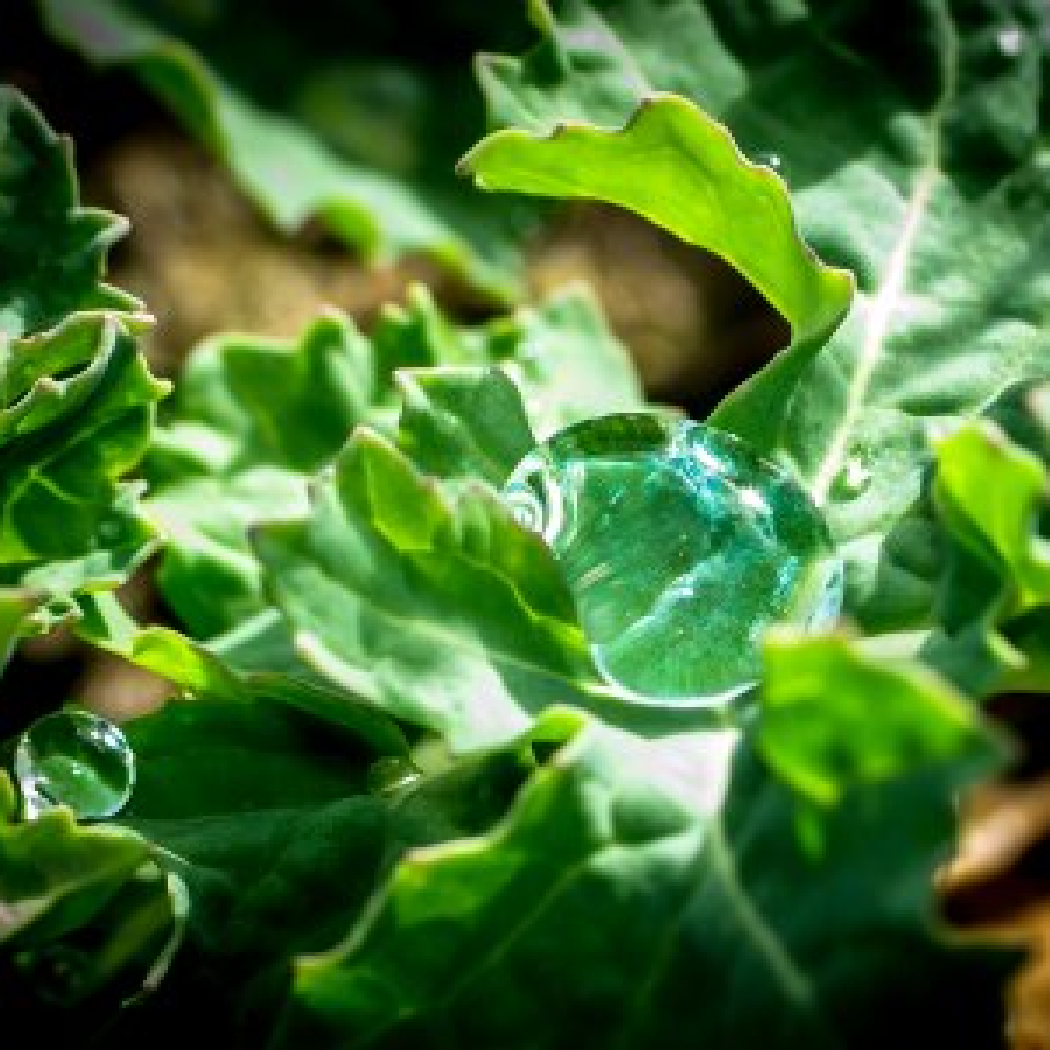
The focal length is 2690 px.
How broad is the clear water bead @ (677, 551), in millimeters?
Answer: 10 millimeters
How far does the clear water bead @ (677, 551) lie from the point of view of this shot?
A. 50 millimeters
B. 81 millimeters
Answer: B
